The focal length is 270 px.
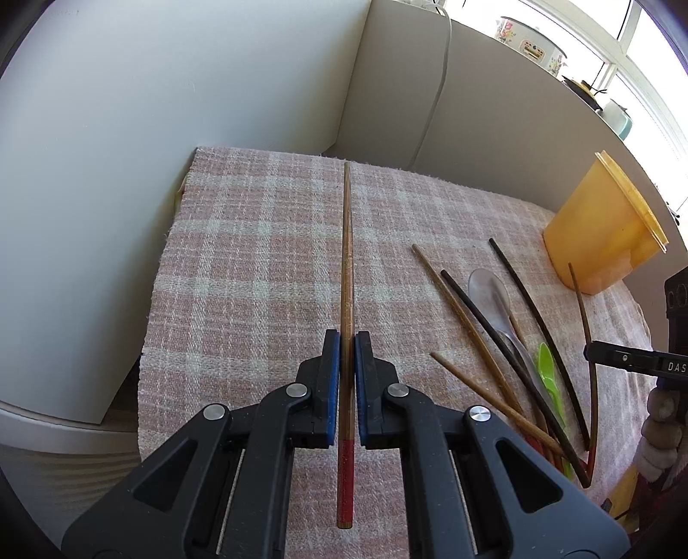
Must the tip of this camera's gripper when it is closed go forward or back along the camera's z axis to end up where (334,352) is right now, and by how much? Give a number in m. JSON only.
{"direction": "back", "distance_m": 0.032}

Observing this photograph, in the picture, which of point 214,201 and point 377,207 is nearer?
point 214,201

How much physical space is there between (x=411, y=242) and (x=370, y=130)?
1.166 feet

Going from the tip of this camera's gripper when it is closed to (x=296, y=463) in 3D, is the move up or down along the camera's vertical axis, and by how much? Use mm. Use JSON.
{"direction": "down", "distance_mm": 70}

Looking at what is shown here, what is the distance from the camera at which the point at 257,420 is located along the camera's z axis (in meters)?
0.062

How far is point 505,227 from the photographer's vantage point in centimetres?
26.4

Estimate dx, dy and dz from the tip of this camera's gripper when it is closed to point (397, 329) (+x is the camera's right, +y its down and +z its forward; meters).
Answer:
(0.036, 0.003, 0.042)

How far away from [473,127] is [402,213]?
0.959 ft

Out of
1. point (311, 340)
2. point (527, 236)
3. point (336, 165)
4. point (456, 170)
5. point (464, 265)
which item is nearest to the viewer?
point (311, 340)

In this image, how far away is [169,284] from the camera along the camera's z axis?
0.152 m

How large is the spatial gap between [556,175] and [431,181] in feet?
0.990

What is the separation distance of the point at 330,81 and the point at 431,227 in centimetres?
26.6

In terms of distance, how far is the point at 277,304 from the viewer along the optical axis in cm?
16.4

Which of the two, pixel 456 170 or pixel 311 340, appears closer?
pixel 311 340

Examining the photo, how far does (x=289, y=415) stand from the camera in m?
0.067

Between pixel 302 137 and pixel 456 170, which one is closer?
pixel 302 137

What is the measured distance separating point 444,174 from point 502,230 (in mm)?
245

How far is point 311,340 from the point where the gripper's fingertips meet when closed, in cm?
3.3

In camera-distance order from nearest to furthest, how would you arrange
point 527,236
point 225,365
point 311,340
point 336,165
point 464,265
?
1. point 225,365
2. point 311,340
3. point 464,265
4. point 336,165
5. point 527,236

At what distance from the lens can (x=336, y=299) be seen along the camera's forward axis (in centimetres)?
17.5

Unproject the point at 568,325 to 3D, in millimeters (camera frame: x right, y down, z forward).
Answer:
(247, 59, 210)

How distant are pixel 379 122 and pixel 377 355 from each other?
0.444 m

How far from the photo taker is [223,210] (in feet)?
0.632

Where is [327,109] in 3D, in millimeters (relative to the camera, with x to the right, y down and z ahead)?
(-26, -262, 370)

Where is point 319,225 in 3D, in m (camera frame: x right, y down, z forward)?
(-0.019, -0.037, 0.204)

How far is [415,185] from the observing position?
0.849 ft

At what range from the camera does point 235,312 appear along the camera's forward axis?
0.155m
